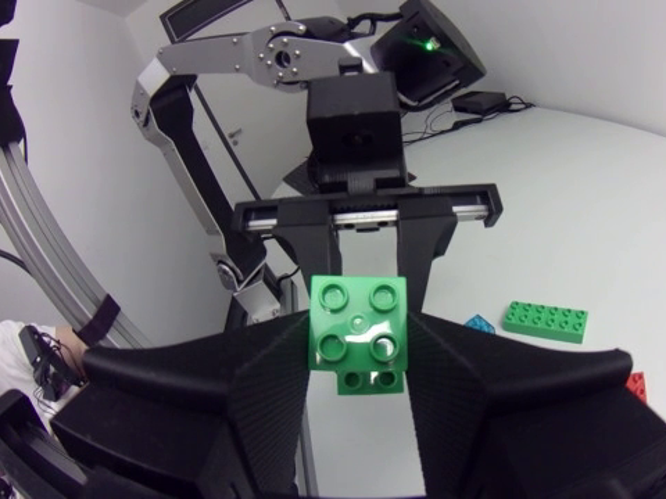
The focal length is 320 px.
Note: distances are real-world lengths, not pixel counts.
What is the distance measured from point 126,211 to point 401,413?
5.778ft

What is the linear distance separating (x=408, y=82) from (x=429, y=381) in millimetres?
176

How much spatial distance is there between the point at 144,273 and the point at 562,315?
69.11 inches

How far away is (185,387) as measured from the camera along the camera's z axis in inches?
1.53

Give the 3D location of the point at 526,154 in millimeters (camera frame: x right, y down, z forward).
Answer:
(440, -216, 602)

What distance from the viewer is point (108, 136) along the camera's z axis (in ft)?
4.86

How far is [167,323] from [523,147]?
1738 millimetres

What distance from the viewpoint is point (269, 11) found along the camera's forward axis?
2273mm

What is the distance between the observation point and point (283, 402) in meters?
0.07

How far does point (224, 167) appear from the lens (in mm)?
2743

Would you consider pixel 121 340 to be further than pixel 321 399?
No

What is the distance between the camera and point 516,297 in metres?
0.34

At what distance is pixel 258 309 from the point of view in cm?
50.5

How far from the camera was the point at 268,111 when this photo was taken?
108.95 inches

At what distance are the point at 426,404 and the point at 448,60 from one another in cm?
17.8

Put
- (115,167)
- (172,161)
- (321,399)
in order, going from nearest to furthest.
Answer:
(321,399)
(172,161)
(115,167)

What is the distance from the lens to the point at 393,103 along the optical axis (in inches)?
4.97

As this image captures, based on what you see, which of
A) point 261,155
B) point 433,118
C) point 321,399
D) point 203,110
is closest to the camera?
point 321,399

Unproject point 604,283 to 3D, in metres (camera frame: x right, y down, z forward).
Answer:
(0.321, 0.047, 0.273)

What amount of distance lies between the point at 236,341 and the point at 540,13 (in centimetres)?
101.9

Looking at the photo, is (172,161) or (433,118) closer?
(172,161)

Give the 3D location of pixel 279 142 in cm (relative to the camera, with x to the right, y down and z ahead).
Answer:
(-53.2, -103.3, 291.6)

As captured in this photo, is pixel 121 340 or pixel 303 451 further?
pixel 303 451
